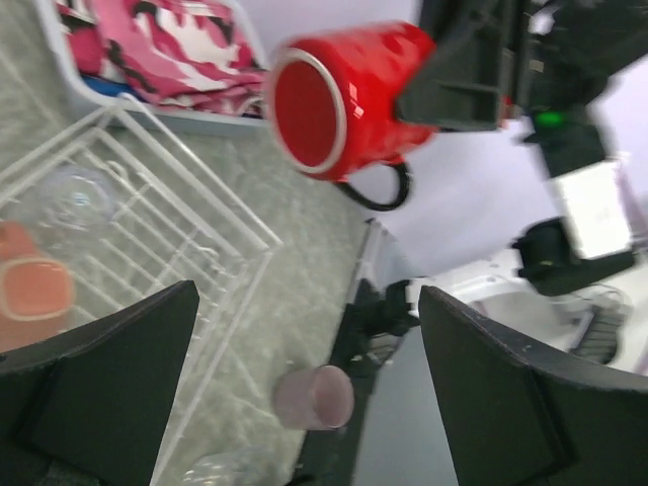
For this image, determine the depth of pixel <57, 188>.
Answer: roughly 34.9 cm
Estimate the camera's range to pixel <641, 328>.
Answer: roughly 105.3 cm
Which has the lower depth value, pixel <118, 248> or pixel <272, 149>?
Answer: pixel <118, 248>
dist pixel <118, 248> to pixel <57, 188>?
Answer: roughly 16.5 cm
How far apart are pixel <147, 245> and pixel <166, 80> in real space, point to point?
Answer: roughly 21.7 cm
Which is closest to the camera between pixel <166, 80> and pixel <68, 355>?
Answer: pixel <68, 355>
